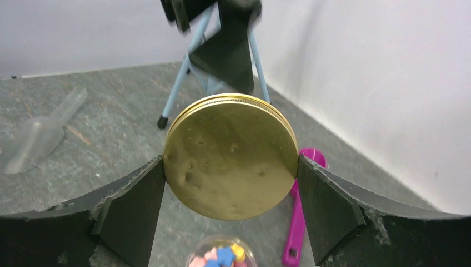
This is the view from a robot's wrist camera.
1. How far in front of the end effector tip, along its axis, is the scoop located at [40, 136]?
0.173 m.
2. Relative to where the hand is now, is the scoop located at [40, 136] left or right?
Left.
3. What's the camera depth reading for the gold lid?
0.140 m.
